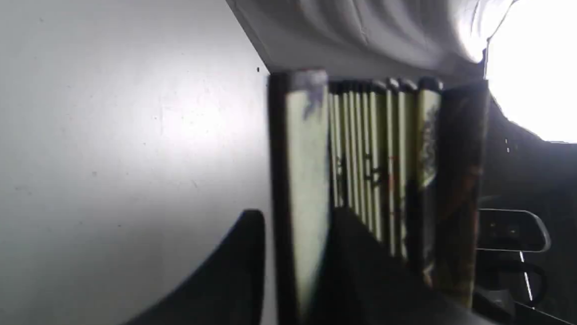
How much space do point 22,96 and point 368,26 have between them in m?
2.07

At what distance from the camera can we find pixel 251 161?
0.41 meters

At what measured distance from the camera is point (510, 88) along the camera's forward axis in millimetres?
2573

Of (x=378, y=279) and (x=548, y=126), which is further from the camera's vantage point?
(x=548, y=126)

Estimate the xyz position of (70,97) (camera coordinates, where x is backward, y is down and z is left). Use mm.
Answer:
(-166, -24, 80)

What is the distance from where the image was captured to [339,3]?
1.85m

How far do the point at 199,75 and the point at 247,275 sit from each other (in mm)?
242

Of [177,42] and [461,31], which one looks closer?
[177,42]

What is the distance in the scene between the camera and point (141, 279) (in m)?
0.20

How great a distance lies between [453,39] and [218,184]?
2374 millimetres

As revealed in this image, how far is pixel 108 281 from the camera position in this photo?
0.583 feet

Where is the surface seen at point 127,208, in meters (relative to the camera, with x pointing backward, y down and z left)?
(-0.196, 0.019, 0.069)

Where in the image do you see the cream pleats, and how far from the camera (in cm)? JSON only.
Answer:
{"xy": [368, 170], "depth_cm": 14.4}

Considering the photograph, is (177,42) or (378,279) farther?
(177,42)

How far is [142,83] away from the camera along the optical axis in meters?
0.22

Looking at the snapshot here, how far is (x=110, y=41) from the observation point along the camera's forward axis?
198mm

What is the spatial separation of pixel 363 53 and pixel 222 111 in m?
2.04

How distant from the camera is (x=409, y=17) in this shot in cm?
208.5
